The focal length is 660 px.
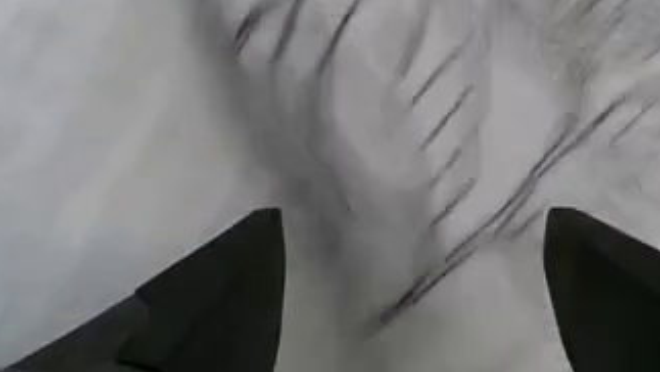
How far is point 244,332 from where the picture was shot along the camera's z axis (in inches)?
3.34

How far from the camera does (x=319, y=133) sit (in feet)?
0.440

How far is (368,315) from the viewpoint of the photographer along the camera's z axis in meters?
0.132

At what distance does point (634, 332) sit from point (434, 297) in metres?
0.062

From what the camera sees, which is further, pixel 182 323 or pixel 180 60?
pixel 180 60

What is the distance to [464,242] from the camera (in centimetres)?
14.3

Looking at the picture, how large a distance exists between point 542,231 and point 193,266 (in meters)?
0.092

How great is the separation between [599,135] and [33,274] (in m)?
0.129

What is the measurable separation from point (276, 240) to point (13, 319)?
0.151ft

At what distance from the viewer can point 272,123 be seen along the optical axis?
0.131 m

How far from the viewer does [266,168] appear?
12.9cm

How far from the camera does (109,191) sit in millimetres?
118

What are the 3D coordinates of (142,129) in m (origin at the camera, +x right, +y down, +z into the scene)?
(-0.034, -0.010, 0.121)

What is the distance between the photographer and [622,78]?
0.551 feet

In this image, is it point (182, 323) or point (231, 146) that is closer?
point (182, 323)

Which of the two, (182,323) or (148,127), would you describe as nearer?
(182,323)

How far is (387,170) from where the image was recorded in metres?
0.138

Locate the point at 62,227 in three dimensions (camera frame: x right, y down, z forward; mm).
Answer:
(-45, 7, 114)

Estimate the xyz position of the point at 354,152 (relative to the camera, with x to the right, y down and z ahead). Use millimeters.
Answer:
(5, -7, 136)

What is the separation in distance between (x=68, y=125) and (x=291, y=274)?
0.048m

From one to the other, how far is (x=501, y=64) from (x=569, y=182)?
0.106 feet
